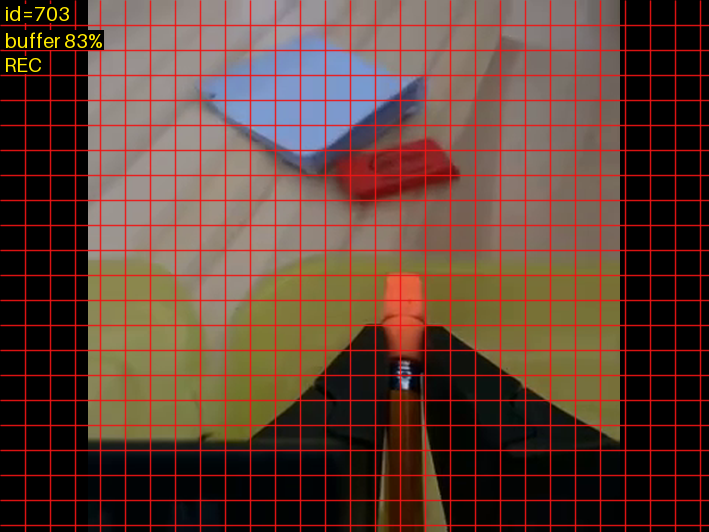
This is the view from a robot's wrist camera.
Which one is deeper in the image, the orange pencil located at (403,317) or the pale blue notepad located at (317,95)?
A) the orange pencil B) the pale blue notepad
B
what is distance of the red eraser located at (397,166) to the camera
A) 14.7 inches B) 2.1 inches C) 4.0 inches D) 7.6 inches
D
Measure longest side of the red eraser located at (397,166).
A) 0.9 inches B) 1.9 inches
B
